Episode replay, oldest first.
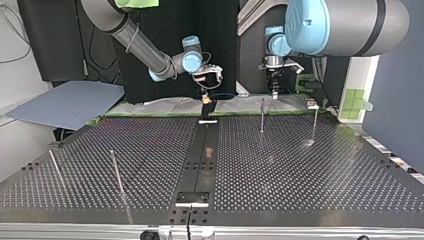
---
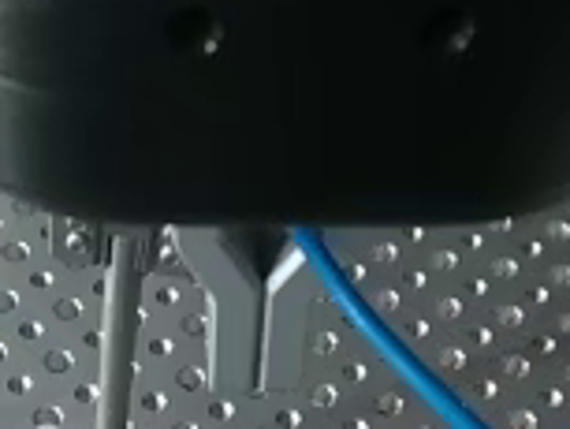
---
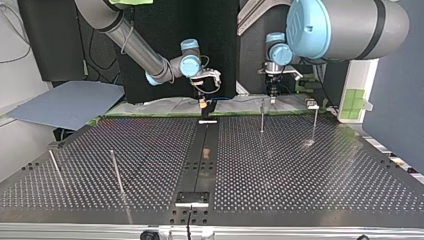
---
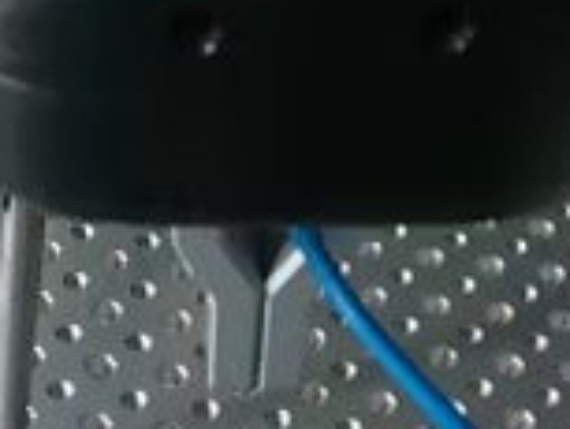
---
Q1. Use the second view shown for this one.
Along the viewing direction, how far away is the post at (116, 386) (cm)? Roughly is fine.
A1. 26 centimeters.

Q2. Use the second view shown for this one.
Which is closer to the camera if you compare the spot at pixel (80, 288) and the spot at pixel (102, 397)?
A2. The spot at pixel (102, 397).

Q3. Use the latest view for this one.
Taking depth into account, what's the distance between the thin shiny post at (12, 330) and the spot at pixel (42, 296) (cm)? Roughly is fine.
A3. 10 centimeters.

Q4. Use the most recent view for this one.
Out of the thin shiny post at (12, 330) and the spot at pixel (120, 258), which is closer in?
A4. The thin shiny post at (12, 330).

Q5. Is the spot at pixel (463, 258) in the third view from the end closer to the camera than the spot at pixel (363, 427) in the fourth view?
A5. No.

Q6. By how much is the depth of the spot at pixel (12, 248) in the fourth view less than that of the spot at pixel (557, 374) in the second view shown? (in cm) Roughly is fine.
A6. 15 centimeters.

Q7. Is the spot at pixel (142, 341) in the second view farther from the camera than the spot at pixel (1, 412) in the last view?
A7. Yes.

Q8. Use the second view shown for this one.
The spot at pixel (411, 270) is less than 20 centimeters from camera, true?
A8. No.

